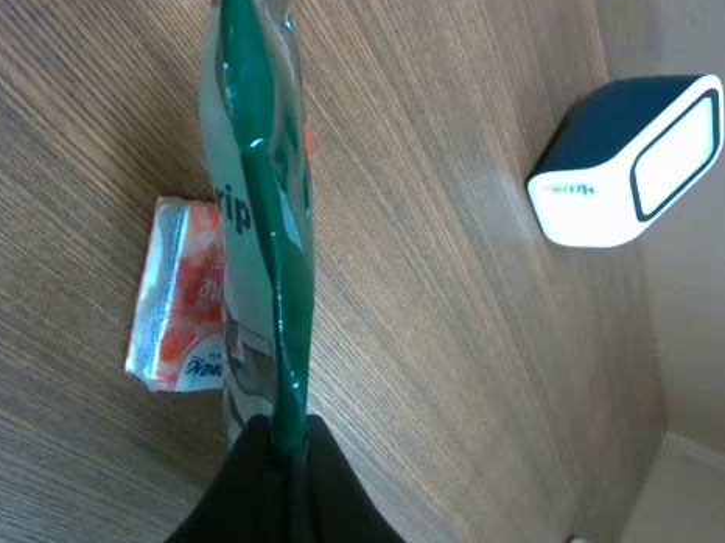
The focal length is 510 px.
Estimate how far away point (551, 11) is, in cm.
36.0
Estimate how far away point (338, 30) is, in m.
0.245
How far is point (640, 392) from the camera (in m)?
0.709
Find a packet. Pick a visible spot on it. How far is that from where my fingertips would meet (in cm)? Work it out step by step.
Where the fingertips would meet: pixel (284, 443), depth ≈ 9.5 cm
Packet: pixel (175, 343), depth ≈ 19.1 cm
Forward = object depth − fingertip depth = 19.1 − 9.5 = 9.6 cm
Right of the fingertips ≈ -4.2 cm
Down from the fingertips ≈ -0.4 cm
Distance = √(forward² + right² + down²) = √(9.6² + (-4.2)² + (-0.4)²) = 10.5 cm
